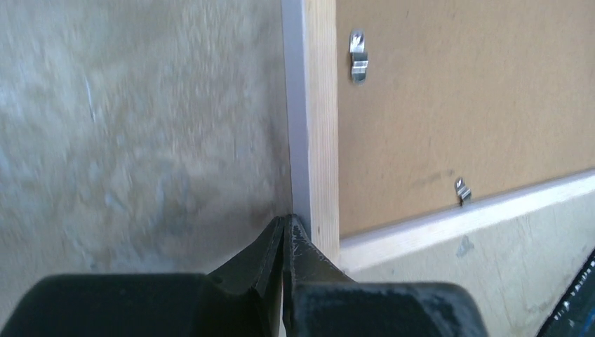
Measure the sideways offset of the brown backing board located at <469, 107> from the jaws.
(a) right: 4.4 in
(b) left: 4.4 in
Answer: a
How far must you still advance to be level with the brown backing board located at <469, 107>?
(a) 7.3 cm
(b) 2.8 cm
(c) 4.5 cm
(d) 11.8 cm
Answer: a
